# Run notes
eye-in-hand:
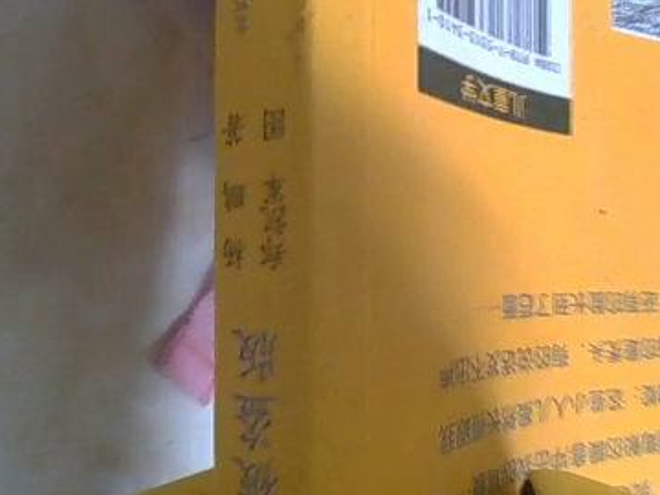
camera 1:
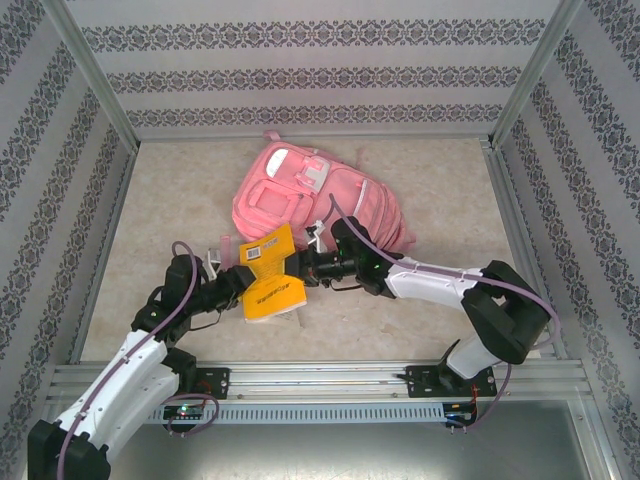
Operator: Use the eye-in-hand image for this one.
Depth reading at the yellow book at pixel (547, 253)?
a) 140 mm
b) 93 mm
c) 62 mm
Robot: b) 93 mm
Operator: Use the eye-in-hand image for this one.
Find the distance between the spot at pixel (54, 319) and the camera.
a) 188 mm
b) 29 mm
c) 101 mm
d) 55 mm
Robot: a) 188 mm
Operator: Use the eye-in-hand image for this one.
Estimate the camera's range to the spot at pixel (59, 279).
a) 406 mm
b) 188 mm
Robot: b) 188 mm
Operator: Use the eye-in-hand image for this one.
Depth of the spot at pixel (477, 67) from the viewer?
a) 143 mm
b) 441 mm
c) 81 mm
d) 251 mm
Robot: c) 81 mm
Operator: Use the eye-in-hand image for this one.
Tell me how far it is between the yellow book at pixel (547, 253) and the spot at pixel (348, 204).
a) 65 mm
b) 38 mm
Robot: b) 38 mm
